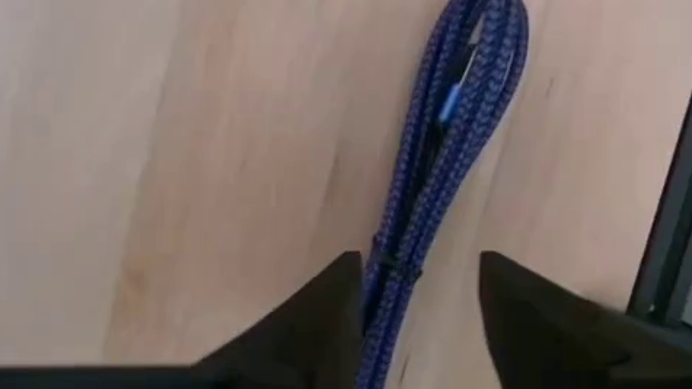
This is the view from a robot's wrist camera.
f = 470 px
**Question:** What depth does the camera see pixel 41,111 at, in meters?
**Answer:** Looks like 0.125 m.

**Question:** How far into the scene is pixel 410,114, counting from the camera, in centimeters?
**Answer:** That's 12.9 cm.

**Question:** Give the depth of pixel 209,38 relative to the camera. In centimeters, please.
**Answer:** I'd say 12.7 cm.

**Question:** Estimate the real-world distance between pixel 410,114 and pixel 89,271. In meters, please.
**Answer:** About 0.096 m, straight-line.

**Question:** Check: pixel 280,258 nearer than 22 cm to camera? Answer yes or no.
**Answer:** yes

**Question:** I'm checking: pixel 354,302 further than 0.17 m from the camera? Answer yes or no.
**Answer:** no

